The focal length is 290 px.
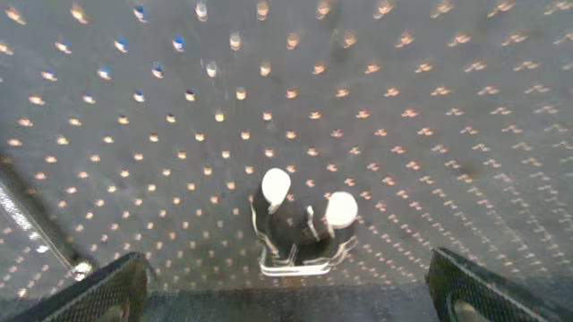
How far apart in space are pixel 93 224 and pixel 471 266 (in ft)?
0.760

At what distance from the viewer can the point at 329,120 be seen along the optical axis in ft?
0.520

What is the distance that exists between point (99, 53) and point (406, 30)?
139 mm

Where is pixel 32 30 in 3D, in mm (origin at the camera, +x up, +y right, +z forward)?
(57, -108, 126)

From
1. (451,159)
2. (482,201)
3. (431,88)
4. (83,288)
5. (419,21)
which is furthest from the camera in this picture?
(482,201)

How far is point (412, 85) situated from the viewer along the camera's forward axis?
146mm

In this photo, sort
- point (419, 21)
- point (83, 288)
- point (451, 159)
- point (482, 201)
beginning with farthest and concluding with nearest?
point (482, 201)
point (451, 159)
point (419, 21)
point (83, 288)

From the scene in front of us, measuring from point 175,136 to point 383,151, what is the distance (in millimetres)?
122

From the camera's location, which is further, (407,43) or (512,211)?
(512,211)

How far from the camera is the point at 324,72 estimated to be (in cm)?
14.0

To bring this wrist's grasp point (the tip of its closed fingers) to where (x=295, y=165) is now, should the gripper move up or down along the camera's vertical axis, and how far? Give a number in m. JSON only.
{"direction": "up", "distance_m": 0.034}

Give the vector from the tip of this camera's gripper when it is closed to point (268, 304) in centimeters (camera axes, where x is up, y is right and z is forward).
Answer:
(-9.8, -1.2, 17.5)

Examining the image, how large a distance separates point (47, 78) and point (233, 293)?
0.227 meters

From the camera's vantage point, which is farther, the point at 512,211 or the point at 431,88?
the point at 512,211

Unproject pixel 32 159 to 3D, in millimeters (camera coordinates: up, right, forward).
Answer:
(1, -147, 170)

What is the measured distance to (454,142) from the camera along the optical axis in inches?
6.72

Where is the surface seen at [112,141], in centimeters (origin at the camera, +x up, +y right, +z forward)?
(1.1, -9.5, 16.4)

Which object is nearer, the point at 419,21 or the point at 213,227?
the point at 419,21

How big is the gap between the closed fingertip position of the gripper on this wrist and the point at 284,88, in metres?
0.087

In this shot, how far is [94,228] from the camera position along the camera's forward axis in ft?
0.700

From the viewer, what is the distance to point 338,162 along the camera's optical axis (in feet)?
0.587

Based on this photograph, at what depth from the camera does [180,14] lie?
0.402 ft

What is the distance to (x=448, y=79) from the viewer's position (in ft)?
0.474

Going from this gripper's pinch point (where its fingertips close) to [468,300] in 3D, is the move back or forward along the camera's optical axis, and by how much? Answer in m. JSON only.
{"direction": "back", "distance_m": 0.020}

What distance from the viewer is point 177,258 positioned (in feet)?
0.794

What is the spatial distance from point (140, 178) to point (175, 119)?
0.054 meters

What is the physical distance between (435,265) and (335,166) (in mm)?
95
